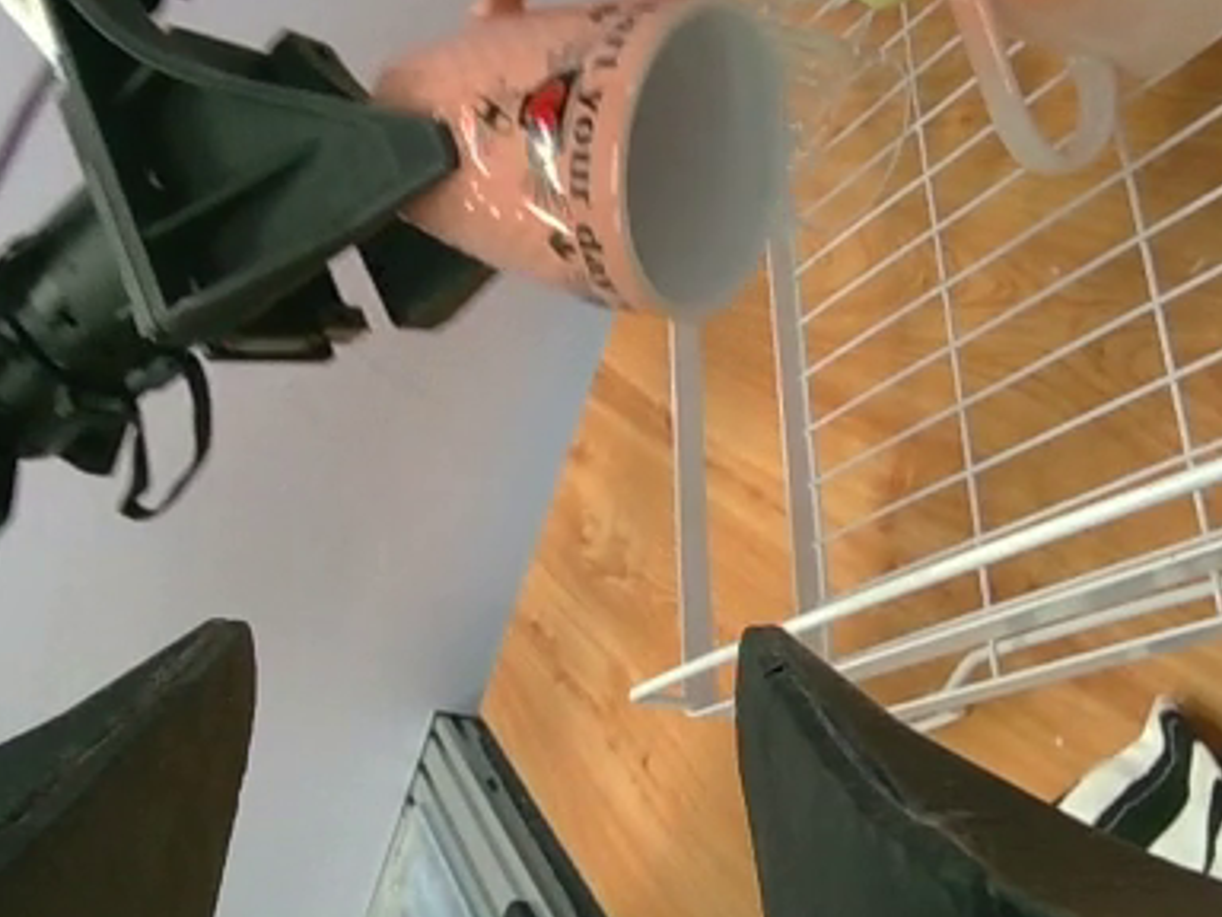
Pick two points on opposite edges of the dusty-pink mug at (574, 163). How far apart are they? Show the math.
Real size: about 7.5 cm
Opposite edges: (488, 263), (719, 0)
Size in pixels = sqrt((719 - 488)^2 + (263 - 0)^2) = 350 px
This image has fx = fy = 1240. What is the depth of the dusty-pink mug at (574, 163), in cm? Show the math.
Depth = focal length * real size / size in pixels = 1240 * 7.5 / 350 = 26.6 cm
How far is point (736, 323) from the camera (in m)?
0.693
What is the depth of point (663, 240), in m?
0.261
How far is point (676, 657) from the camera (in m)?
0.678
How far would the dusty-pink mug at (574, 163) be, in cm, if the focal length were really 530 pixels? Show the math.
Depth = focal length * real size / size in pixels = 530 * 7.5 / 350 = 11.4 cm
